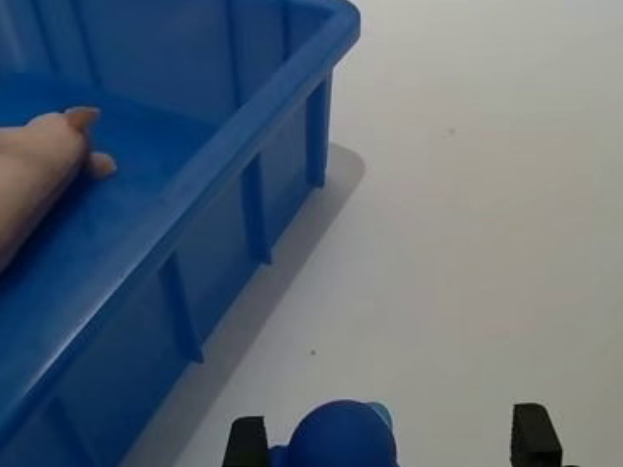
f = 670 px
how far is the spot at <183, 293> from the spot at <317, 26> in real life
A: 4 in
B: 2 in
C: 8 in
A
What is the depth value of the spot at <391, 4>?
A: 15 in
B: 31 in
A
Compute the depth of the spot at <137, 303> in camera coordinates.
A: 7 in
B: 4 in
A
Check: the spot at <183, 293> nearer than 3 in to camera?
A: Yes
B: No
B
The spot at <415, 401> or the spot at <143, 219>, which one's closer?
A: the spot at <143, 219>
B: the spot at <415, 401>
A
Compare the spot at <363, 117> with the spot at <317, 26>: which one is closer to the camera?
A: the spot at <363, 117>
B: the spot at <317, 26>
B
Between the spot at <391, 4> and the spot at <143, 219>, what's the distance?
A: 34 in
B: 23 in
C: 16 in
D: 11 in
D
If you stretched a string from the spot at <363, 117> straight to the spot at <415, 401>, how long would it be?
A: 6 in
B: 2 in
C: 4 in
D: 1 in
A
